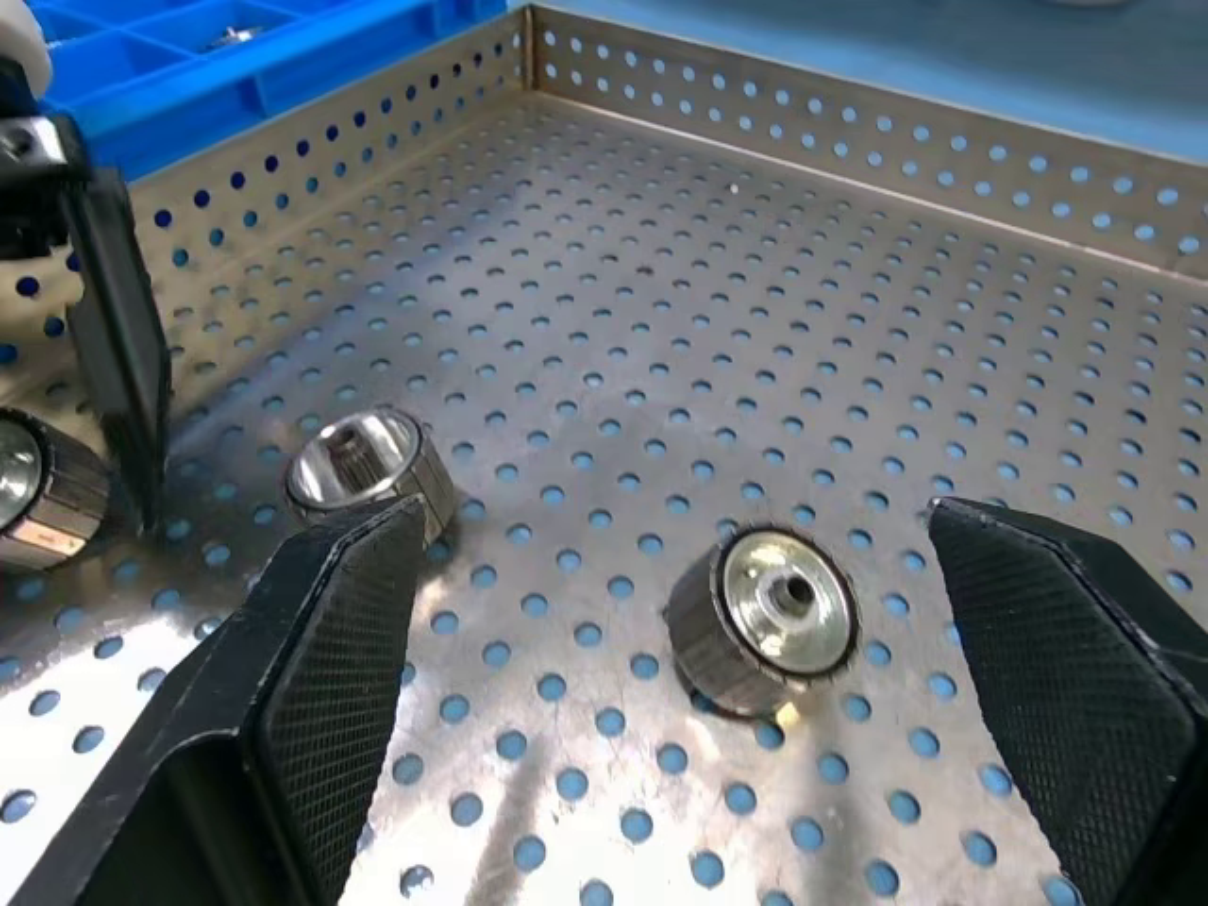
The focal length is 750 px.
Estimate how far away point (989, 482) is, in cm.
20.8
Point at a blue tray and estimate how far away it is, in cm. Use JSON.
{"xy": [144, 80], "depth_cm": 22.9}
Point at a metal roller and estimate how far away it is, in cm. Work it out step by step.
Location: (761, 614)
Opposite edges: (682, 668), (838, 572)
Size in the image = √((838 − 682)² + (668 − 572)²) = 183 px
Actual size ≈ 4.0 cm
Depth = focal length × actual size / size in the image = 750 × 4.0 / 183 = 16.4 cm
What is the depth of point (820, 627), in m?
0.155
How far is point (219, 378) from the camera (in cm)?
23.2
